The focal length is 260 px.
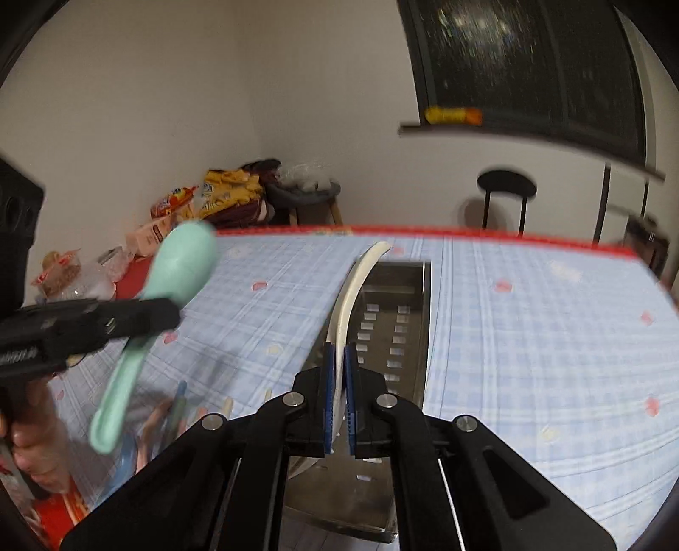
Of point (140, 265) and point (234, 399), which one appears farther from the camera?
point (140, 265)

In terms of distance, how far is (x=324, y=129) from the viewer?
109.6 centimetres

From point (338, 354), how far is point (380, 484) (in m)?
0.117

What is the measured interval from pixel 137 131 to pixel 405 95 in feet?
3.576

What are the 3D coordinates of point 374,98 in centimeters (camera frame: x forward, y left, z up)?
(94.7, -16.1, 81.5)

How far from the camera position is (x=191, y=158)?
882 mm

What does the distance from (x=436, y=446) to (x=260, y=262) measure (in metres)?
0.450

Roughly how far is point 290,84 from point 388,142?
0.583m

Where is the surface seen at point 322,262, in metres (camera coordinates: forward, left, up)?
(0.430, 0.026, 0.032)

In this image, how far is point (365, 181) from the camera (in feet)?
3.868

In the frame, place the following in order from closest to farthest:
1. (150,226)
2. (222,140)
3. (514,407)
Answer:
(514,407) → (150,226) → (222,140)

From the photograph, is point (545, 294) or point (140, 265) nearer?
point (545, 294)

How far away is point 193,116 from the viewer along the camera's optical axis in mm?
828

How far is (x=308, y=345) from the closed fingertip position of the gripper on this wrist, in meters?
0.157

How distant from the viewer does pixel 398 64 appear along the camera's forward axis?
818 mm

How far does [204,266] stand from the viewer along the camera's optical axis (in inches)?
5.19

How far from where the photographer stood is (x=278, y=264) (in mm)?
448

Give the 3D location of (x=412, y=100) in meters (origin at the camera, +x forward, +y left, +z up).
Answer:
(0.899, -0.320, 0.785)

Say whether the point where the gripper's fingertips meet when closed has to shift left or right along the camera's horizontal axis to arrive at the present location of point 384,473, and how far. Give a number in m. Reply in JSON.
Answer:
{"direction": "right", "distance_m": 0.032}

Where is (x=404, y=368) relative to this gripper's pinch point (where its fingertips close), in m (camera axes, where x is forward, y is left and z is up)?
(0.101, -0.061, -0.045)

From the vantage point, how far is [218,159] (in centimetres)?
102.2

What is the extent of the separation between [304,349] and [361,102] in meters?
1.136

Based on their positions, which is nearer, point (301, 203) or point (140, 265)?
point (140, 265)

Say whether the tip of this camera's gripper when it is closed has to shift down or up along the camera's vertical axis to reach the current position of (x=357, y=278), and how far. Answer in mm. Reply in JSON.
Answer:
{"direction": "up", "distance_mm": 39}

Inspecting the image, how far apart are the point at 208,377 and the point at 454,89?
4.411ft

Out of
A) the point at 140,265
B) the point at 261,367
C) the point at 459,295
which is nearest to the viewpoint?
the point at 261,367

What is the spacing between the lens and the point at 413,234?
0.470m
